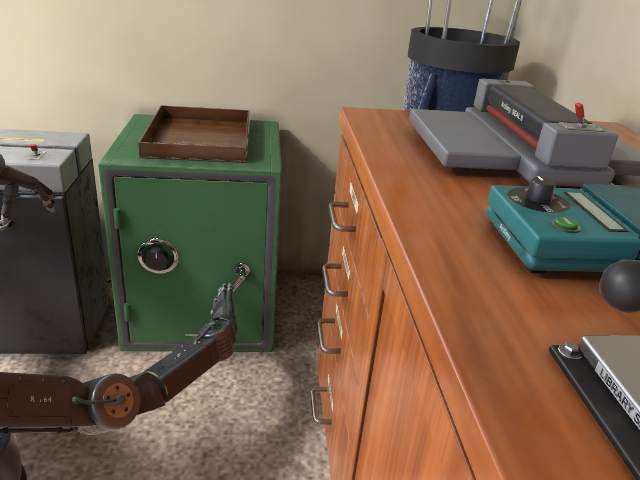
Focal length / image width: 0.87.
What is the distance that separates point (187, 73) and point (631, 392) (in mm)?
1466

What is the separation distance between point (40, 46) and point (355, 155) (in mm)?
1118

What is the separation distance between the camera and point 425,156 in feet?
2.788

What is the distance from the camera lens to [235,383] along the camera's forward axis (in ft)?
4.781

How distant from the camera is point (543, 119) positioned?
77.5 centimetres

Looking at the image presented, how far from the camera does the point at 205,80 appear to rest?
1607 mm

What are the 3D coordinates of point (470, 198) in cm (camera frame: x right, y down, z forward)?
(19.4, -5.4, 72.0)

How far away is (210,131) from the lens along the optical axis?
1510 mm

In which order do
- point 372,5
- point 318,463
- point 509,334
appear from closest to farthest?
point 509,334, point 318,463, point 372,5

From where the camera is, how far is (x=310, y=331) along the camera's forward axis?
1.675 meters

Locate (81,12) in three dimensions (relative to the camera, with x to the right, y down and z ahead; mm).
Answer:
(-639, -610, 1493)

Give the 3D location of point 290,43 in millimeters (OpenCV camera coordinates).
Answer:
(-84, -556, 1578)

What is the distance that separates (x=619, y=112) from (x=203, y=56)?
1069 mm

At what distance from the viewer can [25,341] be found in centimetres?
146.5

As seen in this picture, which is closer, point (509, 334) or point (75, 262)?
point (509, 334)

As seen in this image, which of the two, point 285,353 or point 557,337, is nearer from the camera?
point 557,337

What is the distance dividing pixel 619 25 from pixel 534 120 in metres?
0.540

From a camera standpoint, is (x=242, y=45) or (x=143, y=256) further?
(x=242, y=45)

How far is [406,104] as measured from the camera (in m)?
1.400

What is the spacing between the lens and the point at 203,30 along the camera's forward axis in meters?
1.541

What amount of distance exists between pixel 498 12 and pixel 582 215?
120.1 centimetres

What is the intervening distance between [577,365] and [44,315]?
4.448 feet

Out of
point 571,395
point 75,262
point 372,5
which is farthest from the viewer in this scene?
point 372,5
